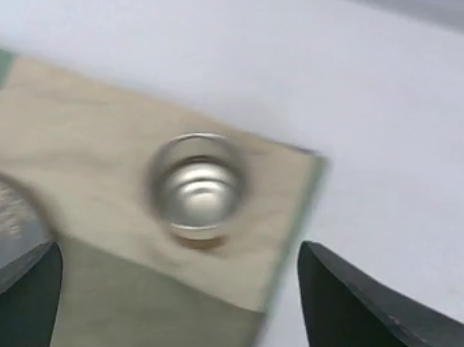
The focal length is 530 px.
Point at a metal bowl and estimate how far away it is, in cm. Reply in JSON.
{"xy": [197, 173], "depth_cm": 46.6}
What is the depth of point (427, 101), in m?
0.49
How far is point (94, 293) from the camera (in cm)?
45.1
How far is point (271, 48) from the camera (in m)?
0.53
